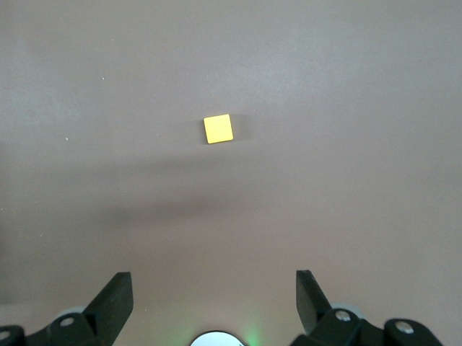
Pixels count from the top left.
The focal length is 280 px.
Query: Depth to the yellow block, please. Answer in centimetres. Round it.
Result: 54 centimeters
Query: If the jaws kept going straight ahead, would they pass within 5 centimeters of the yellow block? Return a boolean.
Result: false
